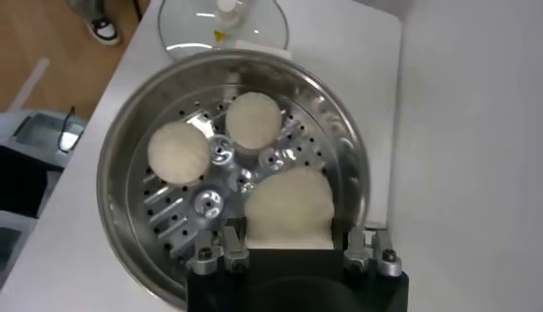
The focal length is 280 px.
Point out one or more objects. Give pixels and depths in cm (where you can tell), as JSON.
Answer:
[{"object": "shiny steamer", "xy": [126, 136], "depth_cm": 31.2}, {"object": "white bun", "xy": [288, 206], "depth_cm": 22.9}, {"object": "glass lid", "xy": [223, 19]}]

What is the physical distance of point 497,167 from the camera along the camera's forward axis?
362 millimetres

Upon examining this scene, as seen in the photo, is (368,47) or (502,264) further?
(368,47)

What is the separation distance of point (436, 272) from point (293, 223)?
12.56 inches

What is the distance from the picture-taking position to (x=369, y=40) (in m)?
0.690

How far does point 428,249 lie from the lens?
444 millimetres

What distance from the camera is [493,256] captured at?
339mm

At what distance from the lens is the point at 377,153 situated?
59.5 centimetres

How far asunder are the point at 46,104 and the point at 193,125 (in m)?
1.299

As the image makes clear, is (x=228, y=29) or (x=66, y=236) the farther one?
(x=228, y=29)

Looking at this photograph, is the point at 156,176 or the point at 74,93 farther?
the point at 74,93

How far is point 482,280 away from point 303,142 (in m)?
0.282

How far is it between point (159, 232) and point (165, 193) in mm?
47

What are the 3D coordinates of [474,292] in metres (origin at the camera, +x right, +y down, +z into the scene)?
(0.253, 0.168, 0.352)

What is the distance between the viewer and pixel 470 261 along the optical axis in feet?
1.203

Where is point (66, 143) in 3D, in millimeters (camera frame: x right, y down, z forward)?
(-774, -58, 1037)

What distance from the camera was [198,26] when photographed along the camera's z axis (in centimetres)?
61.0

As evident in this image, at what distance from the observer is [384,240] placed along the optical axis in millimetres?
172
